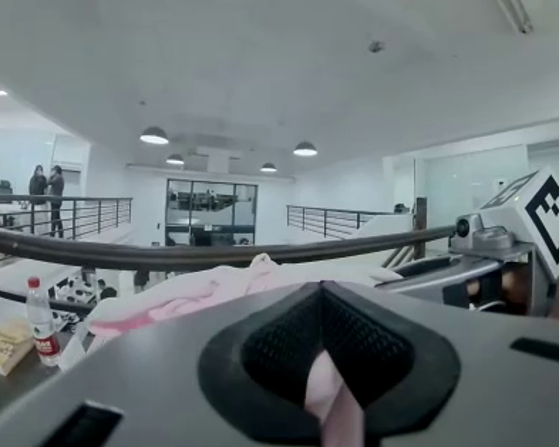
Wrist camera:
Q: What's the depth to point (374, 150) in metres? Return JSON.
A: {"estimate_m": 3.59}
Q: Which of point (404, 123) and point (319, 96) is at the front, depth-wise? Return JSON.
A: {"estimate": "point (404, 123)"}
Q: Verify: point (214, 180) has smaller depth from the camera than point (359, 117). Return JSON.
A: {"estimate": false}
